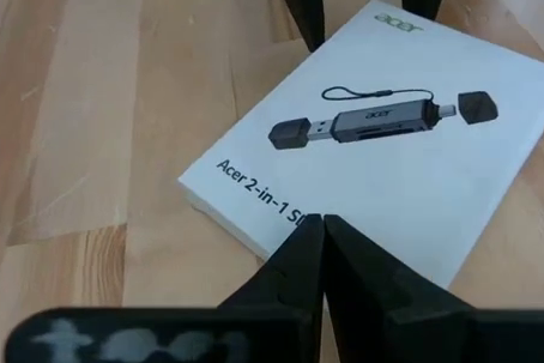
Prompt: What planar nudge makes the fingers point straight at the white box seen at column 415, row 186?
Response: 2.8 cm to the right, 0.9 cm up

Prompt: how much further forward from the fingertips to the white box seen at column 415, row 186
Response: about 1.3 cm

